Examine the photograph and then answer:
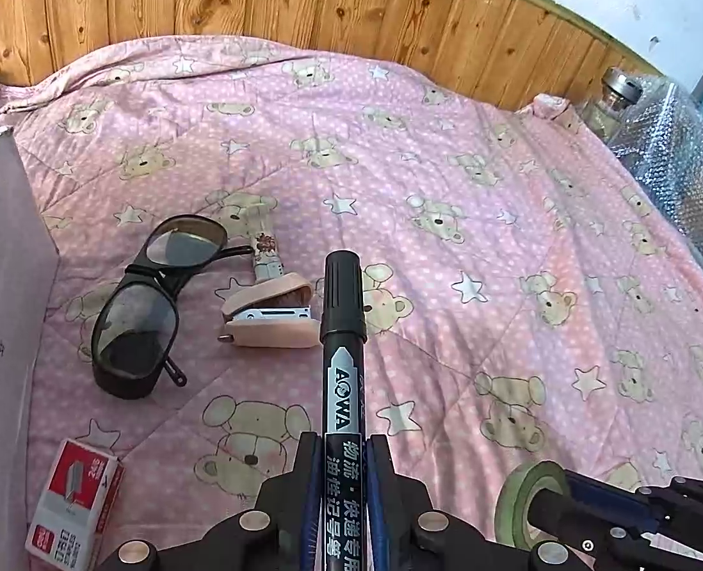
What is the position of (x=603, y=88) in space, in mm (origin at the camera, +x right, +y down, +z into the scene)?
(402, -336, 483)

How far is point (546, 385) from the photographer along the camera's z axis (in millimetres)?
258

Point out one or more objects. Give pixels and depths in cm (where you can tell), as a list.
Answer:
- roll (511, 502): 12.9 cm
- pink bear-print quilt (470, 217): 36.5 cm
- red-and-white staple box (76, 498): 13.8 cm
- pink stapler (268, 319): 22.4 cm
- black marker (342, 351): 12.4 cm
- glass jar (614, 102)

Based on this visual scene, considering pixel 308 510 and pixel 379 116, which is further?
pixel 379 116

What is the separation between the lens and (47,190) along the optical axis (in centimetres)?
28.5

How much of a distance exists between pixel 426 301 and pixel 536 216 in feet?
0.68

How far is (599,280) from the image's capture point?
0.36 metres

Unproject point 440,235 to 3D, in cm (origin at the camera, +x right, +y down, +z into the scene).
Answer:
(7.8, -4.5, 33.8)

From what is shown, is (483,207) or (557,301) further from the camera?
(483,207)

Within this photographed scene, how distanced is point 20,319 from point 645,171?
36.30 inches

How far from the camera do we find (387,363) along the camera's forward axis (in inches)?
9.58

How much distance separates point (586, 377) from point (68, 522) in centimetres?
35.9

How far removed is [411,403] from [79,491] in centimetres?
19.6

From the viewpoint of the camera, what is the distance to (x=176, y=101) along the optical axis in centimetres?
38.9

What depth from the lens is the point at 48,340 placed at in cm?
20.1

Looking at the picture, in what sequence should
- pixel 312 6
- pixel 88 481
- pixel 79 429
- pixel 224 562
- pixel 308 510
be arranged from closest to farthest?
pixel 224 562 → pixel 308 510 → pixel 88 481 → pixel 79 429 → pixel 312 6

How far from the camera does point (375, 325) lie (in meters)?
0.26

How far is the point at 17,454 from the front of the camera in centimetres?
14.3
